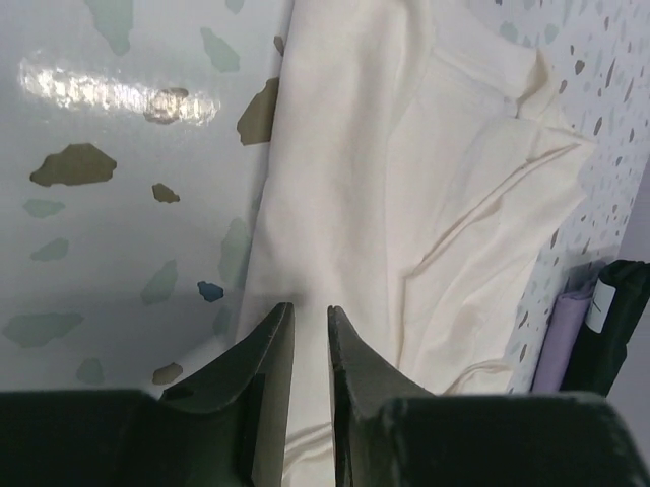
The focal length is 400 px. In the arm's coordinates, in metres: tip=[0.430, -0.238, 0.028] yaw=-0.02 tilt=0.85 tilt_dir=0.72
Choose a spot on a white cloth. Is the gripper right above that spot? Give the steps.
White cloth: pixel (428, 157)
Going straight down, the gripper lands at: (295, 303)
Offset right in the image ≈ 0.081 m
Offset up in the image ≈ 0.052 m
Image right, in the arm's axes = (cos(yaw), sin(yaw)) = (cos(-0.02), sin(-0.02)) = (1.000, -0.020)
Image up, in the arm's axes = (-sin(yaw), cos(yaw)) = (0.020, 1.000)
Move = offset right × image right + offset up × image up = 0.081 × (1.000, -0.020) + 0.052 × (0.020, 1.000) = (0.082, 0.050) m
New position = tip + move = (0.430, -0.238) + (0.082, 0.050) = (0.512, -0.188) m
Length of the move = √(0.082² + 0.050²) = 0.096 m
Lined up (within 0.02 m)? 0.096 ≥ 0.02, so no
